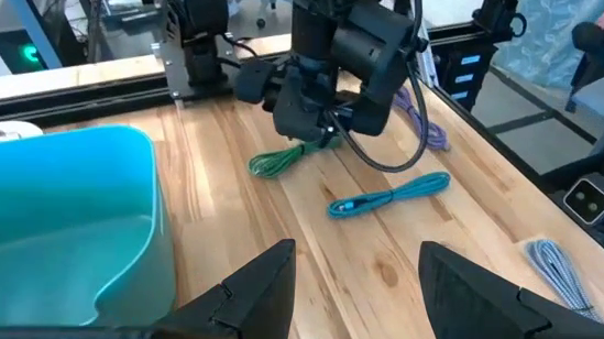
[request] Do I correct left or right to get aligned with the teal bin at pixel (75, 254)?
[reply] Left
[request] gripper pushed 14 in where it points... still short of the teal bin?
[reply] No
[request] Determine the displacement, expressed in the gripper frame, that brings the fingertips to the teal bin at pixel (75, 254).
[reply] Left by 11.1 in, then down by 5.0 in, then forward by 9.4 in
